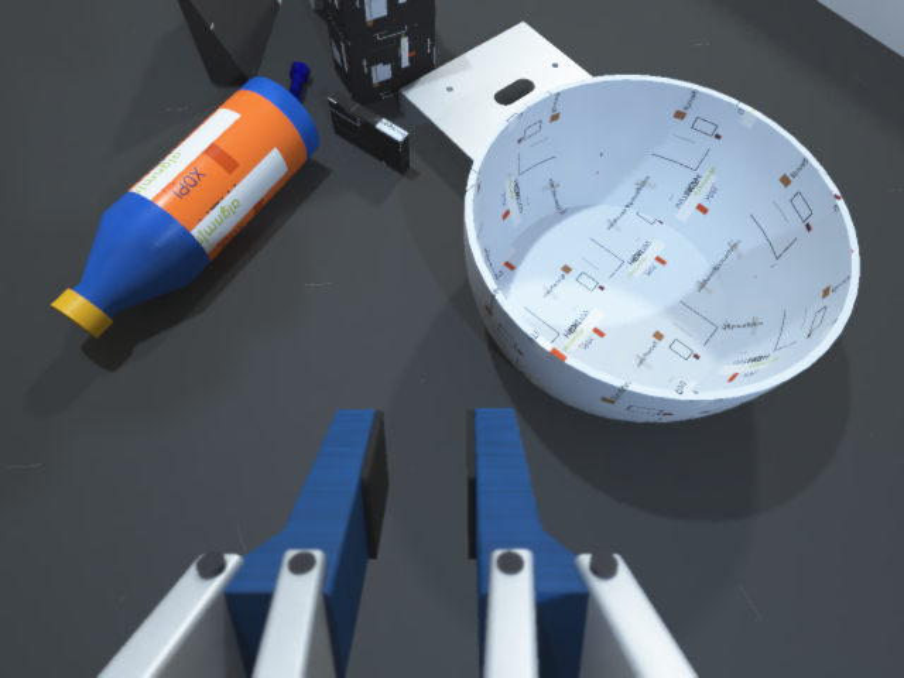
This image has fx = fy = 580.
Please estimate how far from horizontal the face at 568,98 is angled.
89 deg
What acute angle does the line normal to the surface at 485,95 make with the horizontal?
90 deg
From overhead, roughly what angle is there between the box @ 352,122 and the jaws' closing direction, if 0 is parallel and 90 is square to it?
36 deg
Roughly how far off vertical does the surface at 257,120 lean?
67 deg
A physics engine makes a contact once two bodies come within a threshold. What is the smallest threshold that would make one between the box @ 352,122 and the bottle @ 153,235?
28 millimetres
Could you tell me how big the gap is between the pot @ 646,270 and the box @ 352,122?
82 millimetres
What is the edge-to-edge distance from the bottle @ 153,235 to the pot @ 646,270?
134 millimetres
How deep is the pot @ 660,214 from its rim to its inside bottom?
91 millimetres
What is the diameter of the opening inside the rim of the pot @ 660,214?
200 millimetres
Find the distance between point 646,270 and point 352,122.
237 millimetres
